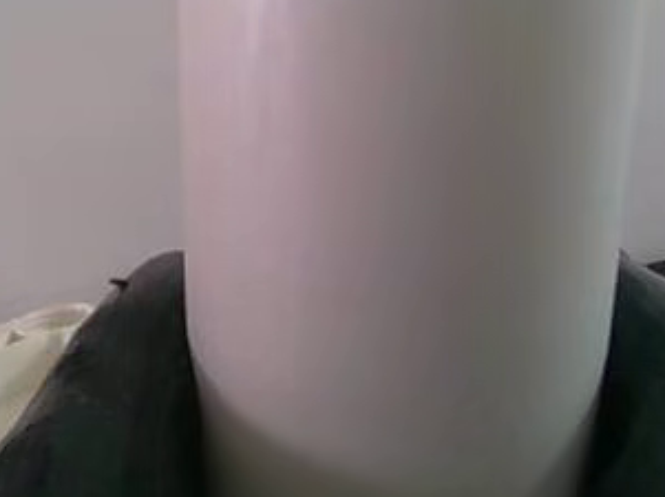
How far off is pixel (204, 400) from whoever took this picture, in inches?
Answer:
2.8 inches
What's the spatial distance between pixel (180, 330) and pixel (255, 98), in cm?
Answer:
2.1 centimeters
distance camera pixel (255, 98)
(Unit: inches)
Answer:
2.4 inches
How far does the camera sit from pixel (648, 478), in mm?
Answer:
64 millimeters
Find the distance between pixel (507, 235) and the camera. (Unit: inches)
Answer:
2.4 inches
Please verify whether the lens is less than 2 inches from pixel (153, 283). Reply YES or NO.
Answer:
NO
